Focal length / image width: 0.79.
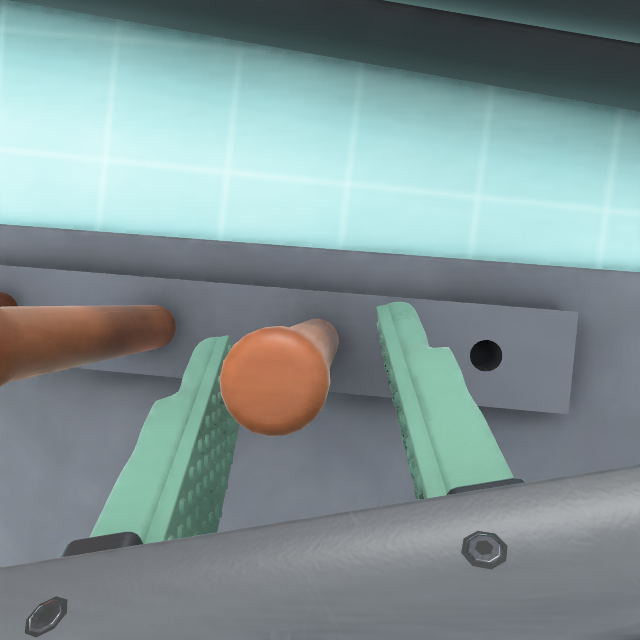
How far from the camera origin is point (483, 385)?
181 millimetres

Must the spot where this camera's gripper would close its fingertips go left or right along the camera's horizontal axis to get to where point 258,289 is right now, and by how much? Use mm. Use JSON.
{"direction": "left", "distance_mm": 19}

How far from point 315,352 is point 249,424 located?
0.02 metres

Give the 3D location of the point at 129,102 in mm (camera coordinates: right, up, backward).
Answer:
(-78, 88, -209)

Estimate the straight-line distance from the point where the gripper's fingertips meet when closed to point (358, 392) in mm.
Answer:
40

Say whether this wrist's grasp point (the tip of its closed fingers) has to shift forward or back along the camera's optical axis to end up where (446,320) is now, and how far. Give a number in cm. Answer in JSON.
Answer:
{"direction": "forward", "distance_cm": 2.9}

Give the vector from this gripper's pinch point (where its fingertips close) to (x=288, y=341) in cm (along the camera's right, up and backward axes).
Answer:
(-0.2, 0.5, 6.7)

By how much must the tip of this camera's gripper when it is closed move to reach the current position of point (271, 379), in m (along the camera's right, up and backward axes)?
(-0.005, -0.001, 0.067)

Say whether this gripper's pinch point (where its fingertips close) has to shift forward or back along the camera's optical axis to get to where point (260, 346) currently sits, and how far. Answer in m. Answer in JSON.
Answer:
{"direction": "back", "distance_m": 0.067}

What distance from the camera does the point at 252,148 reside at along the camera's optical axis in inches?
8.12

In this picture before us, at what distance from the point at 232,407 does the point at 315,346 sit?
0.02 meters

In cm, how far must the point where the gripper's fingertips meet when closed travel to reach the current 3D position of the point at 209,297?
5.3

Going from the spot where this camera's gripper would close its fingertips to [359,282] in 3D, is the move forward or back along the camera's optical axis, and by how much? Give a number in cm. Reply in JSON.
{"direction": "forward", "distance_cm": 4.7}

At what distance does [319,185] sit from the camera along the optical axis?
0.20 m

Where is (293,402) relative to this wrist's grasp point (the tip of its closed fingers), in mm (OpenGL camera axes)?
(-1, -5, 67)

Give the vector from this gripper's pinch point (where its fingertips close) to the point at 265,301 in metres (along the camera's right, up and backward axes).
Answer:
(-0.016, 0.015, -0.033)

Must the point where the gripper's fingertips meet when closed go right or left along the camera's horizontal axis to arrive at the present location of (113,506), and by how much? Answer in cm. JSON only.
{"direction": "left", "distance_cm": 3.4}

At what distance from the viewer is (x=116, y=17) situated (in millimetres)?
202

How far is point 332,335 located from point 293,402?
2.82 inches

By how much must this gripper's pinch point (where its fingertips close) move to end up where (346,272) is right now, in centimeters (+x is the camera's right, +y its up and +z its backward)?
(1.4, 2.7, -4.7)
